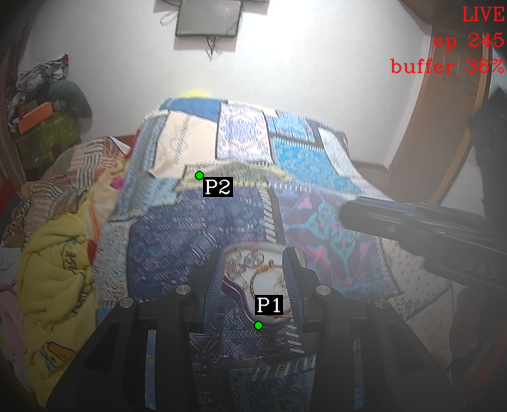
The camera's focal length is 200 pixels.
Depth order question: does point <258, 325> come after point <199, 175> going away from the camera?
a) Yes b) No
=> b
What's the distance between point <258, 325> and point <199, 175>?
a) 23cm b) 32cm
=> b
